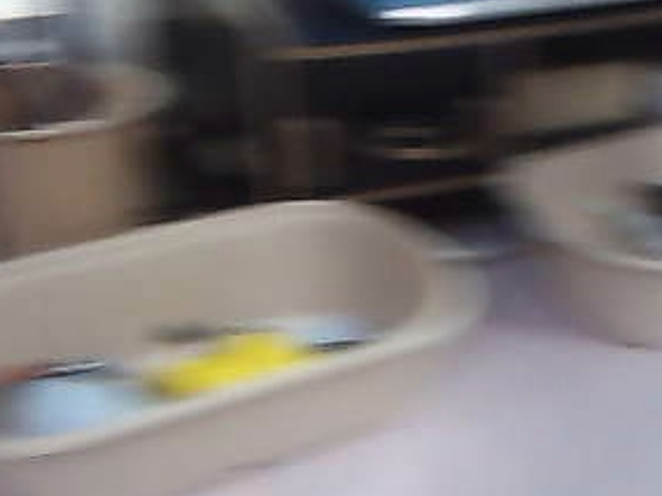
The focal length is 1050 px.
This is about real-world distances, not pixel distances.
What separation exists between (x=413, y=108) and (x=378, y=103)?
0.053ft

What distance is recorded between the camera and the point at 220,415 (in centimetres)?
33.4

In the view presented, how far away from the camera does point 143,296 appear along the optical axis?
1.352 feet

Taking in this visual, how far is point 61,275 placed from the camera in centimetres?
39.6

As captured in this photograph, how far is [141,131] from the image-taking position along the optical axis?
1.430 ft

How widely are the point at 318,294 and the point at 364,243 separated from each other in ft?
0.100

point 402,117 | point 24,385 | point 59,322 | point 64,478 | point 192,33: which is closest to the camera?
point 64,478

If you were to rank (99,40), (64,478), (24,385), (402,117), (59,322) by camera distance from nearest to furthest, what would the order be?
(64,478), (24,385), (59,322), (402,117), (99,40)

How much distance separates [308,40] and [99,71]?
92 mm

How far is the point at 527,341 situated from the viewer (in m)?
0.427

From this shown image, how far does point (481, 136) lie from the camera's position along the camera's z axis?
0.457 m

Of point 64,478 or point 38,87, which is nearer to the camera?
point 64,478

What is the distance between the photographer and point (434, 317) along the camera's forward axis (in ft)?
1.191

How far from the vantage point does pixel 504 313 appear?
44.5cm

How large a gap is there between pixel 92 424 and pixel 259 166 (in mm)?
147

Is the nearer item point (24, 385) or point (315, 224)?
point (24, 385)

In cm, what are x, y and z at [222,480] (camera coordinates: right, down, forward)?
(-3.6, 7.8, 35.9)

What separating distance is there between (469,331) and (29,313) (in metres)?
0.170

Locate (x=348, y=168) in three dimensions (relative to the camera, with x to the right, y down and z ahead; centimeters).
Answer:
(0.7, -3.3, 43.8)

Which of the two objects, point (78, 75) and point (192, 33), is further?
point (192, 33)

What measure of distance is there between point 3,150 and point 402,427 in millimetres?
175

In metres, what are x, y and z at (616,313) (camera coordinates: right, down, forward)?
(0.113, 0.026, 0.411)

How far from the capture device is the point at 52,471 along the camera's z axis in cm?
31.8
